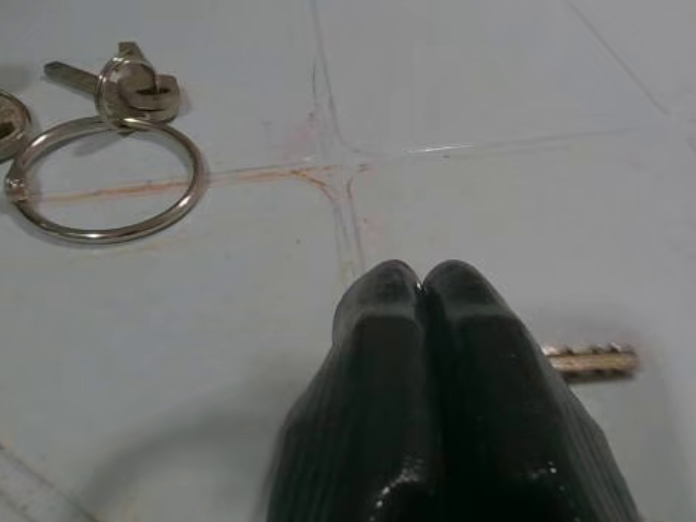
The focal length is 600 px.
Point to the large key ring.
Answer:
(106, 180)

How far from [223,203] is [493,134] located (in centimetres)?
8.1

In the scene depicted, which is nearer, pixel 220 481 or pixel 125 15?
pixel 220 481

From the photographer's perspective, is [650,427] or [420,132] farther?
[420,132]

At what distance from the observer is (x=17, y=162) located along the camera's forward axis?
14.5 centimetres

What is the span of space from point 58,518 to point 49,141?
0.09 m

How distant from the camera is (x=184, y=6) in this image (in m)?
0.21

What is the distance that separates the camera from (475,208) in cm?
15.0

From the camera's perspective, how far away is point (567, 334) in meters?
0.12

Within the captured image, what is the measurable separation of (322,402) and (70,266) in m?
0.07

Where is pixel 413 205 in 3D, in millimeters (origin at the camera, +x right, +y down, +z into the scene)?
(16, -14, 148)

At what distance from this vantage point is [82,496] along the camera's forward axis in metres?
0.10

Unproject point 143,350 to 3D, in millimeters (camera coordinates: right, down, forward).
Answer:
(-38, 17, 114)

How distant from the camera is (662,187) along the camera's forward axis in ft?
0.53

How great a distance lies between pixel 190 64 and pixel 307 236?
3.20 inches

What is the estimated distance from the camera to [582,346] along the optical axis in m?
0.12

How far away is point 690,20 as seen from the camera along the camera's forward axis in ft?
0.81

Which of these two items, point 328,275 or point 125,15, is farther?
point 125,15
